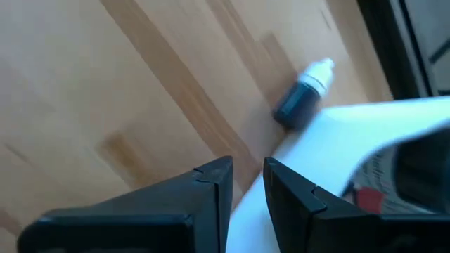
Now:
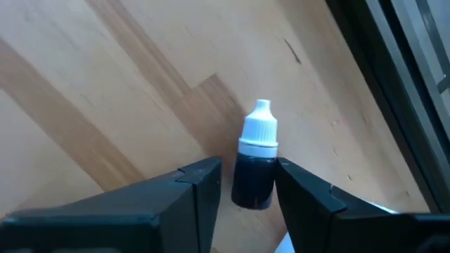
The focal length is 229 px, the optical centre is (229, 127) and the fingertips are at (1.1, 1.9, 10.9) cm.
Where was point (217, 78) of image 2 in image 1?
[274, 38]
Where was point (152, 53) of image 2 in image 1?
[232, 16]
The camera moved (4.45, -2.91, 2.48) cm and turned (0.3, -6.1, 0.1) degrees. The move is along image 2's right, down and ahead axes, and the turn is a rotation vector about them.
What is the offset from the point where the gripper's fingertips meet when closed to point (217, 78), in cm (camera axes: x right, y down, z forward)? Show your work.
Same point in image 1: (274, 38)
Lens distortion: small
Without the rotation = (274, 38) rotated by (-0.3, 6.1, -0.1) degrees = (300, 37)
Disparity in x = 300 − 217 = 83 px
Pixels from centre = 300 − 229 = 71 px
Depth = (focal length × move right − pixels from centre × move ahead) / disparity = (229 × 4.45 − 71 × 2.48) / 83 = (1019.05 − 176.08) / 83 = 842.97 / 83 = 10.2 cm
Right of the camera = (x − centre x) × depth / focal length = (217 − 229) × 10.2 / 229 = -0.5 cm
Down from the camera = (y − centre y) × depth / focal length = (78 − 127) × 10.2 / 229 = -2.2 cm
Offset = (right, down, depth) − fingertips = (-0.5, -2.2, 10.2) − (1.1, 1.9, 10.9) = (-1.6, -4.1, -0.7) cm
Is that point where the fingertips would close? no
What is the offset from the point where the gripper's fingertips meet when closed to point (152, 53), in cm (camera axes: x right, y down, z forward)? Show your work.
Same point in image 1: (232, 16)
Lens distortion: small
Without the rotation = (232, 16) rotated by (-0.3, 6.1, -0.1) degrees = (256, 17)
Disparity in x = 256 − 152 = 104 px
Pixels from centre = 256 − 229 = 27 px
Depth = (focal length × move right − pixels from centre × move ahead) / disparity = (229 × 4.45 − 27 × 2.48) / 104 = (1019.05 − 66.96) / 104 = 952.09 / 104 = 9.2 cm
Right of the camera = (x − centre x) × depth / focal length = (152 − 229) × 9.2 / 229 = -3.1 cm
Down from the camera = (y − centre y) × depth / focal length = (53 − 127) × 9.2 / 229 = -3.0 cm
Offset = (right, down, depth) − fingertips = (-3.1, -3.0, 9.2) − (1.1, 1.9, 10.9) = (-4.2, -4.9, -1.7) cm
Is that point where the fingertips would close? no
